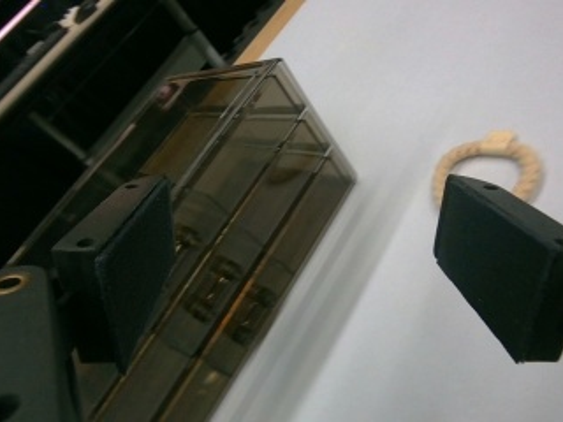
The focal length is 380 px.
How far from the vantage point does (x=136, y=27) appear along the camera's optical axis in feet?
5.294

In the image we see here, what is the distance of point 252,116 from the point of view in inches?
7.99

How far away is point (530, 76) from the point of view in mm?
241

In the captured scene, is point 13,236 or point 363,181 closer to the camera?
point 363,181

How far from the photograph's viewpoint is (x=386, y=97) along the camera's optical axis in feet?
1.008

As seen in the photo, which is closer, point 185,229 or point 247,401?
point 185,229

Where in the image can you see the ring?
(488,162)

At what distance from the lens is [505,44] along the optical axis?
10.58 inches

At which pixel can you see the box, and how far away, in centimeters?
(241, 176), 20.5 centimeters

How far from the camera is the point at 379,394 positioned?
179 millimetres

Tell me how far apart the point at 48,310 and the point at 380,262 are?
0.609 ft

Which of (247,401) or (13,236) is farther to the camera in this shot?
(13,236)

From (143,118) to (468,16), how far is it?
10.77 inches

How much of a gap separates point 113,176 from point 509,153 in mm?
262

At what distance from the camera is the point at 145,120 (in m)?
0.291

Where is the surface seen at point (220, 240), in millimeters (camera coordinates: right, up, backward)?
(-32, -15, -201)

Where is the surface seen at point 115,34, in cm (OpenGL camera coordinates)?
(-68.2, 72.5, -155.2)

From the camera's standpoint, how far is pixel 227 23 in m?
2.102

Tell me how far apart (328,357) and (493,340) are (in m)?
0.080
